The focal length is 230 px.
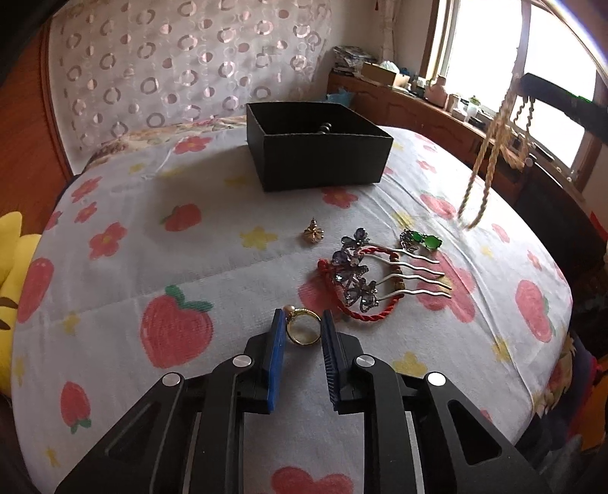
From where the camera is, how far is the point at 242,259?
15.6 centimetres

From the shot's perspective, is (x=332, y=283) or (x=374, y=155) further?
(x=374, y=155)

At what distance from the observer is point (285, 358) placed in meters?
0.117

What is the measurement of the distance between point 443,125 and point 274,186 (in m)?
1.414

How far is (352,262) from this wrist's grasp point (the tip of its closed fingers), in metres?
0.047

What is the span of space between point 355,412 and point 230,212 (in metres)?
0.169

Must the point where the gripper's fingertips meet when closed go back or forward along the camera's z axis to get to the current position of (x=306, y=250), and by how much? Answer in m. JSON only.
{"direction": "forward", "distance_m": 0.036}

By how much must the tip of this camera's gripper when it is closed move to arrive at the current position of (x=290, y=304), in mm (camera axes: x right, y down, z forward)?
(-8, -7, 7)

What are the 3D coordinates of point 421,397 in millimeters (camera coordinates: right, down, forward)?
(40, 46, 61)

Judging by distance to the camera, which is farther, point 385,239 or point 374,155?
point 374,155

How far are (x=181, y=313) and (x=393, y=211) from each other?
19.6cm

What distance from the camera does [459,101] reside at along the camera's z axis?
1052 millimetres

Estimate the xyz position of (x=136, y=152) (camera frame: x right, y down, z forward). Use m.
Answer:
(-0.252, -0.161, 0.259)

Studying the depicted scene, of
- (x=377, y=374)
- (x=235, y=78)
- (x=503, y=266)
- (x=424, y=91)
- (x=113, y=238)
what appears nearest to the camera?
(x=377, y=374)

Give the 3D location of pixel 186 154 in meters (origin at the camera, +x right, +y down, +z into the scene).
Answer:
(-0.152, -0.135, 0.252)

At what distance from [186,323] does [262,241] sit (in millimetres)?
79

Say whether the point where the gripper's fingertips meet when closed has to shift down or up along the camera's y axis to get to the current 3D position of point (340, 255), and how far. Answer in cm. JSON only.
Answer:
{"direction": "up", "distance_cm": 3.7}

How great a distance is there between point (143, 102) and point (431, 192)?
6.693ft

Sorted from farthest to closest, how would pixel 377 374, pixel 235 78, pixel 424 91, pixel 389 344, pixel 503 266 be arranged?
pixel 235 78 > pixel 424 91 > pixel 503 266 > pixel 389 344 > pixel 377 374

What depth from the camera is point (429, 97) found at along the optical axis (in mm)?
1213

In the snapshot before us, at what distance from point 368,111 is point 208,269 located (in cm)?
189.6

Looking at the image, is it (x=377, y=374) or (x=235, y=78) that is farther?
(x=235, y=78)

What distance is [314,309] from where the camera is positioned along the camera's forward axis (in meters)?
0.137

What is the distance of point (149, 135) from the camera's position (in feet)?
2.910

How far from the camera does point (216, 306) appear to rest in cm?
13.1

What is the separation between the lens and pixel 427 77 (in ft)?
4.162

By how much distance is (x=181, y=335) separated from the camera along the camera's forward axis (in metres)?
0.116
